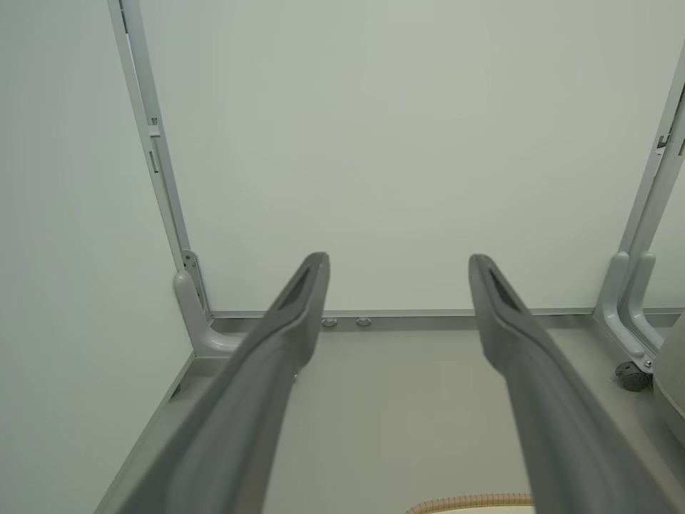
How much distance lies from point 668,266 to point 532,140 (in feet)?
1.521

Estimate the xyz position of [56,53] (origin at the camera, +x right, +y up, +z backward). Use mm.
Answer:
(-300, 215, -384)

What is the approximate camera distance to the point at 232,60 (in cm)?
57.3

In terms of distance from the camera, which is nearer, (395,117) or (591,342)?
(395,117)

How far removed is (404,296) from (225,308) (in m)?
0.397

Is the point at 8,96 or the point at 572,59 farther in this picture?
the point at 572,59

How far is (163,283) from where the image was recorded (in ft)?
1.983

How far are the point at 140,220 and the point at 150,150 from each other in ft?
0.352

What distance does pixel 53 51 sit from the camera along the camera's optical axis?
380mm

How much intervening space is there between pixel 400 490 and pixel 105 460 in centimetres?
40.5

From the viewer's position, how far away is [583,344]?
2.478 ft

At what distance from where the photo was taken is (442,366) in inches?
28.90

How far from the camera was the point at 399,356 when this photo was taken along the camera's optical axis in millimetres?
769

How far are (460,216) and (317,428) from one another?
0.477 m

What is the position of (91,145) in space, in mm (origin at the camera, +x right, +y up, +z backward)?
(-296, 132, -442)

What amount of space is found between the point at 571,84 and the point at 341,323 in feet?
2.282

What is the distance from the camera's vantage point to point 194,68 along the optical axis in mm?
582

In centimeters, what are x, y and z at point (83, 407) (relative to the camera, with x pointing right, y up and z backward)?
(-30.6, -17.8, -44.8)

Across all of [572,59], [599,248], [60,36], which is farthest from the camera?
[599,248]

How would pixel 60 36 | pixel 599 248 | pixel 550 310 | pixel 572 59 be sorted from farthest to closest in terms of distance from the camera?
pixel 550 310, pixel 599 248, pixel 572 59, pixel 60 36

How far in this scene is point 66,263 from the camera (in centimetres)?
41.9

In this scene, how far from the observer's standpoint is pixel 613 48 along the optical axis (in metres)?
0.519

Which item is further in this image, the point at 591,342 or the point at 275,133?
the point at 591,342
